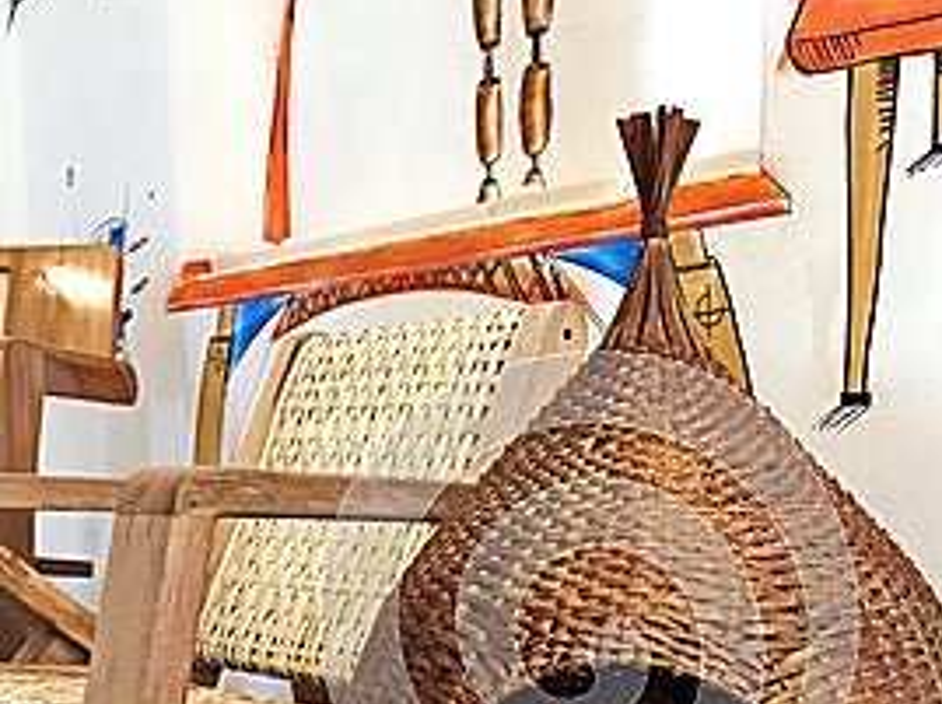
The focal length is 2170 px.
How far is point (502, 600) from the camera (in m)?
1.551
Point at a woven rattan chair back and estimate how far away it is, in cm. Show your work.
Location: (372, 436)
Edges: (215, 667), (499, 306)
Apparent span = √((499 - 215)² + (667 - 306)²) = 459 px
Physical span ≈ 46.8 cm
Depth = focal length × physical span / apparent span = 2170 × 46.8 / 459 = 221.3 cm
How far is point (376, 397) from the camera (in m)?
2.267
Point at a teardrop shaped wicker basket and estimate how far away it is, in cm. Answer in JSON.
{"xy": [688, 621], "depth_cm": 150.5}
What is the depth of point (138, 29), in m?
2.956
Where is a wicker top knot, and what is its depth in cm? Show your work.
Location: (656, 267)
Edges: (653, 113), (667, 359)
Apparent span = √((667 - 653)² + (359 - 113)²) = 246 px
Physical span ≈ 18.9 cm
Depth = focal length × physical span / apparent span = 2170 × 18.9 / 246 = 166.7 cm
